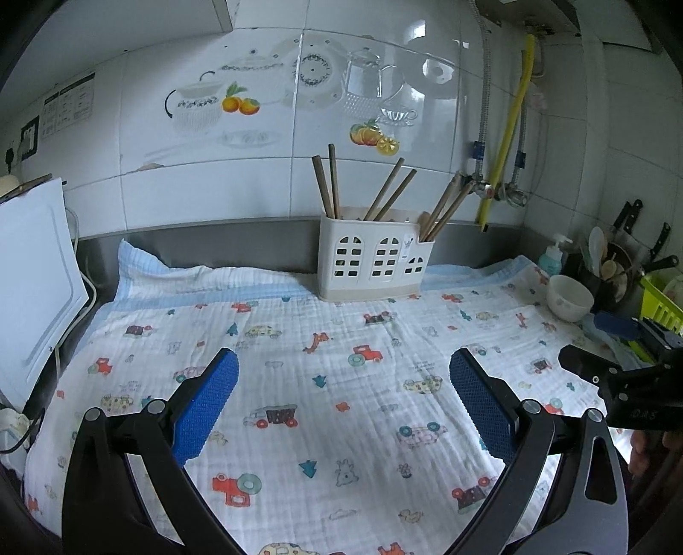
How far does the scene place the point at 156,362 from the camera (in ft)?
0.864

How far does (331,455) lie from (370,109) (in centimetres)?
51.3

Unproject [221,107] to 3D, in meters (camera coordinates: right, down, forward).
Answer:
(-0.203, -0.278, 0.334)

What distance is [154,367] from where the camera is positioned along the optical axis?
25.6cm

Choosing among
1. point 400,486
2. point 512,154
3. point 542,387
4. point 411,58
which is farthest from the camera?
point 512,154

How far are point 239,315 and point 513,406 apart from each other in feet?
1.239

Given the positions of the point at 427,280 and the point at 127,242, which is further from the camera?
the point at 427,280

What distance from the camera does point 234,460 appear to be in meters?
0.182

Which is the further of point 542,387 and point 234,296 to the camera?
point 234,296

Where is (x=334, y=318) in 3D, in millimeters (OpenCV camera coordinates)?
(-15, 64, 394)

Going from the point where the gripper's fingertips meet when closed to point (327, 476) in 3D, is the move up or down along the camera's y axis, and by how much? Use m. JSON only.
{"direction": "down", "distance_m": 0.143}

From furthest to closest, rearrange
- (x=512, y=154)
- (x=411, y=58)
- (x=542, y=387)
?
(x=512, y=154) → (x=411, y=58) → (x=542, y=387)

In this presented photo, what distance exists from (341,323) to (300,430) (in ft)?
0.607

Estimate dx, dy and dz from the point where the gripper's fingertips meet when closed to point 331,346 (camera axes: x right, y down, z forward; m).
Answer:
(-0.017, 0.058, 0.208)

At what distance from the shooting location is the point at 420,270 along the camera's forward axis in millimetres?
457

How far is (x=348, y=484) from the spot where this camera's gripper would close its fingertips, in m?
0.155

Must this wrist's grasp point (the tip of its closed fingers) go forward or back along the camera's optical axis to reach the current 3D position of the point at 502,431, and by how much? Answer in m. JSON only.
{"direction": "back", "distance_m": 0.071}

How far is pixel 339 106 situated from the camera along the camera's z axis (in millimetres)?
390

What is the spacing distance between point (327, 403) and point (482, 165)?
0.586 m

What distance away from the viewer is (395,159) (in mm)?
465

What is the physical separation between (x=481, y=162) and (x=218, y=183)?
524mm

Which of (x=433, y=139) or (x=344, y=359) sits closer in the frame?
(x=344, y=359)

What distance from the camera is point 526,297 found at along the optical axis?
494 millimetres

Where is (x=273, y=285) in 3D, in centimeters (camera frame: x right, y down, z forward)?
(-12.2, 1.6, 44.4)

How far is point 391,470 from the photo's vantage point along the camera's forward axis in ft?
0.629

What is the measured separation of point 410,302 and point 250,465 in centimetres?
36.2

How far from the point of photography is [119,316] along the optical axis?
318mm
